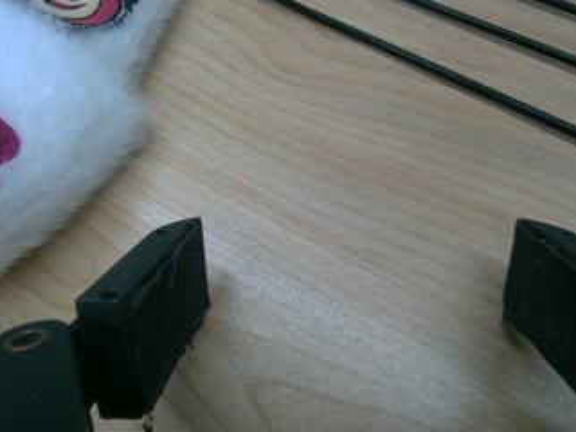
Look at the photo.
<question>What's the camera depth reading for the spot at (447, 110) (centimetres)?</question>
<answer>13.0 cm</answer>
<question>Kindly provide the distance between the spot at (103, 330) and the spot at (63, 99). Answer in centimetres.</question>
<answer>11.4 cm</answer>
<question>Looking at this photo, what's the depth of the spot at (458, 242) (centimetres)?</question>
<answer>10.6 cm</answer>
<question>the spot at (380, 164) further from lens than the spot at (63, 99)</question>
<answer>nope</answer>
